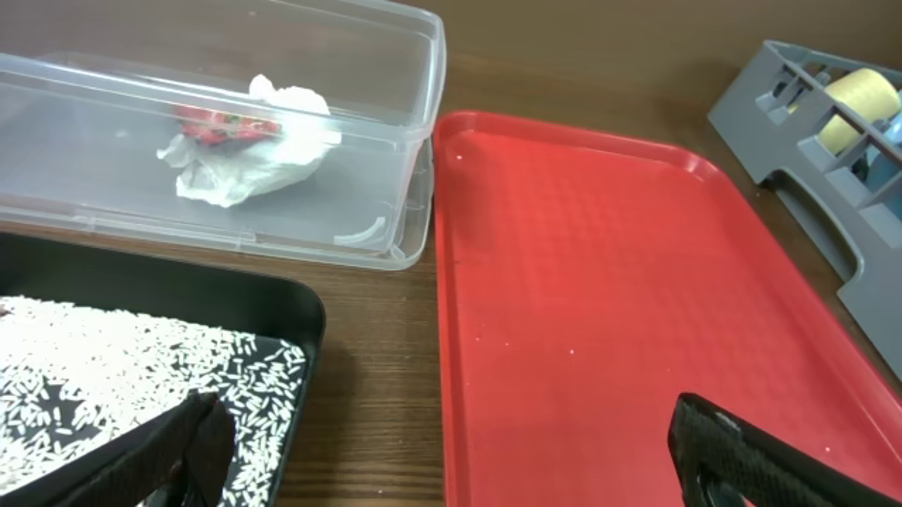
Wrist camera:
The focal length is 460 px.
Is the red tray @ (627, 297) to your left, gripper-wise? No
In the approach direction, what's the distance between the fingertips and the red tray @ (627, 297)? 21 cm
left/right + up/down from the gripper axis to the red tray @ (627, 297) Right by 13 cm and down by 10 cm
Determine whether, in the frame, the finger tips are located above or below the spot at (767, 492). Above
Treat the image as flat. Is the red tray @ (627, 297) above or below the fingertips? Above
